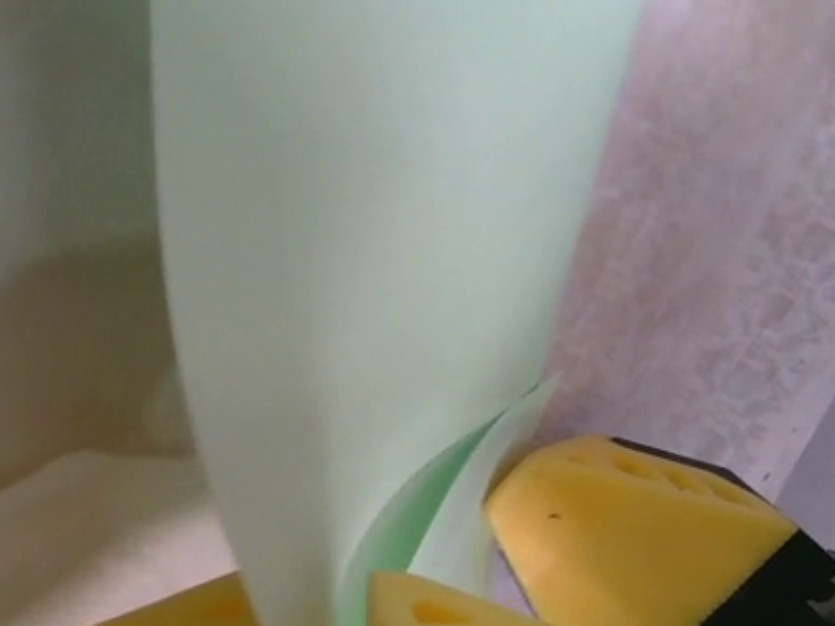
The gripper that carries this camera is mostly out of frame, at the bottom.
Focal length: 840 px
Image vertical correction to aim the gripper at the paper located at <379, 111>:
up
